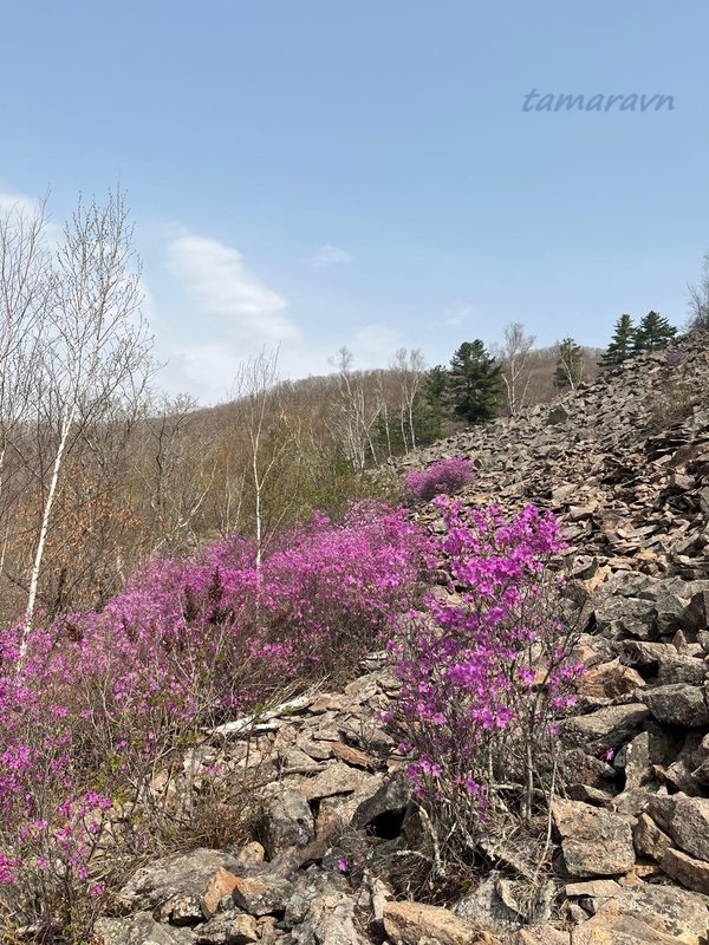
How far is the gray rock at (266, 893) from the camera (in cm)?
332.6
